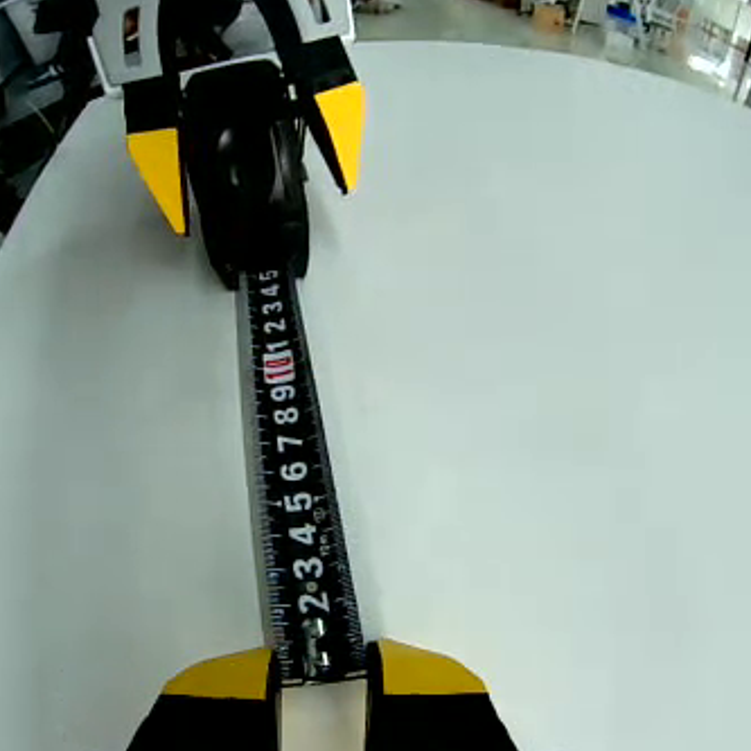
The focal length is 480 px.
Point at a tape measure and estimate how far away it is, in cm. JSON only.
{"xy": [312, 610], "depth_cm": 12.0}
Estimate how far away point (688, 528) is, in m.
0.129
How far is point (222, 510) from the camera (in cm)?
14.8
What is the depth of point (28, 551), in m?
0.144
